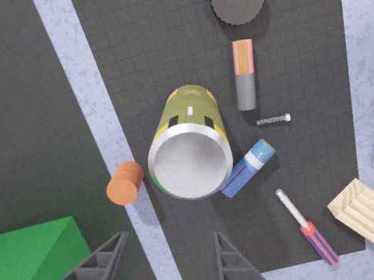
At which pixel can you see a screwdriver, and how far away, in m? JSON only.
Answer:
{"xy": [311, 232], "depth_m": 0.339}

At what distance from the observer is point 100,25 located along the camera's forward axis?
0.279 metres

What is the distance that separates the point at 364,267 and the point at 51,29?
458 mm

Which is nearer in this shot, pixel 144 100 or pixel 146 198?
pixel 144 100

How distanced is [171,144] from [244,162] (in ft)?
0.496

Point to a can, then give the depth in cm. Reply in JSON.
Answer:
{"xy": [190, 146], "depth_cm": 17.6}

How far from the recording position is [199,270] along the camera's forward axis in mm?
383

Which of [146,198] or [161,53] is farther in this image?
[146,198]

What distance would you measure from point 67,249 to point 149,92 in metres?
1.320

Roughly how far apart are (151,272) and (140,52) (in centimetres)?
156.3

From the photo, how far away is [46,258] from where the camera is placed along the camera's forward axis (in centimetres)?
123.3

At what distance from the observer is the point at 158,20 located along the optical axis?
27.6cm

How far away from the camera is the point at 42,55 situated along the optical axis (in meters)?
1.216

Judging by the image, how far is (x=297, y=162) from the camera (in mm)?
325

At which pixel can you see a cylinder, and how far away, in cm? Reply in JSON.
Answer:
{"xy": [125, 183], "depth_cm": 29.3}

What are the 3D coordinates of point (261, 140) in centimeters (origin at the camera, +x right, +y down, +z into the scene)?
(7.7, 0.0, 30.4)

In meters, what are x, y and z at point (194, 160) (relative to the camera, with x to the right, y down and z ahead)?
(0.005, 0.012, 0.179)

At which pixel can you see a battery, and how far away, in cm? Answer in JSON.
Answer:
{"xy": [244, 74], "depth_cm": 27.4}

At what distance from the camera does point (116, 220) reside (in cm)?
149.8

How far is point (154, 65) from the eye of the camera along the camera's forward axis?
0.954 ft

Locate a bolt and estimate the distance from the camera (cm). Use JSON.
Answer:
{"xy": [275, 119], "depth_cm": 30.2}
